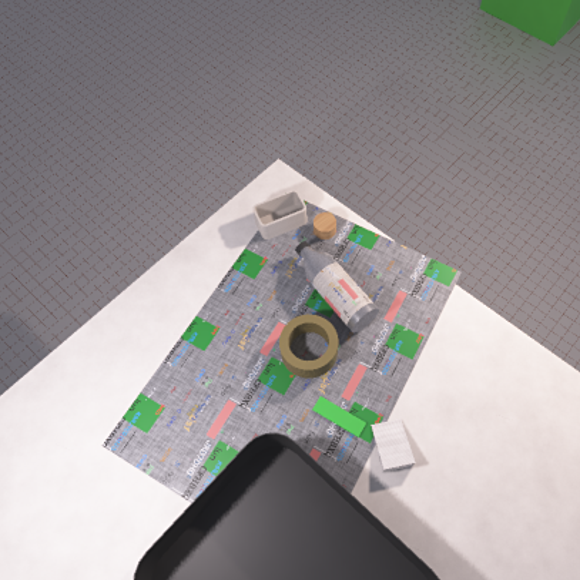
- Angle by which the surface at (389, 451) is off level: 17°
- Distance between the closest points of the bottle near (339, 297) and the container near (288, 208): 6.3 cm
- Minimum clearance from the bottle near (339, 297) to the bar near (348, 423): 13.4 cm
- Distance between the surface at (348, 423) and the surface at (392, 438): 8.2 cm
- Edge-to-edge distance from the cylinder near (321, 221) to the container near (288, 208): 2.0 cm
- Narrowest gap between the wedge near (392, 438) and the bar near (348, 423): 0.9 cm
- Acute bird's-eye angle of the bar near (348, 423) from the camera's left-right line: 32°
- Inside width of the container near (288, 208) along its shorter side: 5.1 cm
